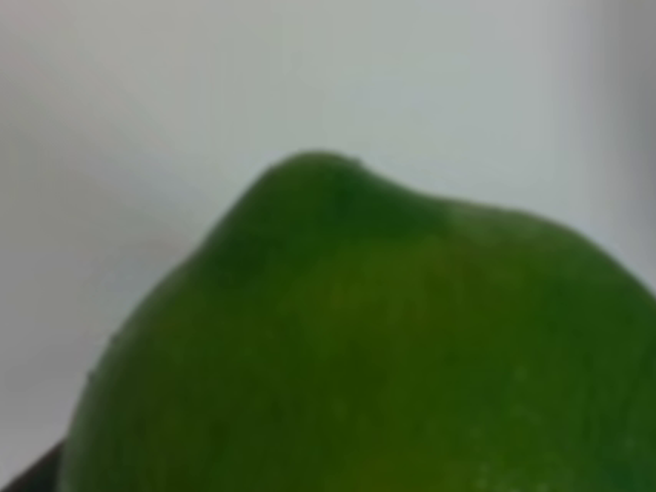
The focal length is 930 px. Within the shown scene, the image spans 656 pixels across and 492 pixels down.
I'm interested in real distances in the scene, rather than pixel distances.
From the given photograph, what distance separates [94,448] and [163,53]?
0.396ft

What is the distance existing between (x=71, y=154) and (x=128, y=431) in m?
0.121

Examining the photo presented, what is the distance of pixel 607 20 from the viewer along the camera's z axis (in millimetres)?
188

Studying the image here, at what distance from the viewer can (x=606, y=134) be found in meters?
0.189

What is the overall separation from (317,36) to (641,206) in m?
0.075

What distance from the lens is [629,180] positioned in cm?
18.9

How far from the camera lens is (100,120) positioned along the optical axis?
7.50 inches

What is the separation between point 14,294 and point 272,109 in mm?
64

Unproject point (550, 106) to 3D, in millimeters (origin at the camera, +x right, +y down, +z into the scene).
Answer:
(46, -29, 189)

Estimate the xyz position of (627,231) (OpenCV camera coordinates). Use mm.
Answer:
(62, -3, 190)

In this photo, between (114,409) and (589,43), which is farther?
(589,43)

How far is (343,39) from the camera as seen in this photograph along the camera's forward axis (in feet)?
0.619

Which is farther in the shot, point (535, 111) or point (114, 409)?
point (535, 111)

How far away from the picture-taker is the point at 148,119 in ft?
0.626

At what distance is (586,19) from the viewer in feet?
0.615

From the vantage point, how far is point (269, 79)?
190 millimetres

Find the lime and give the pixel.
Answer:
(418, 411)
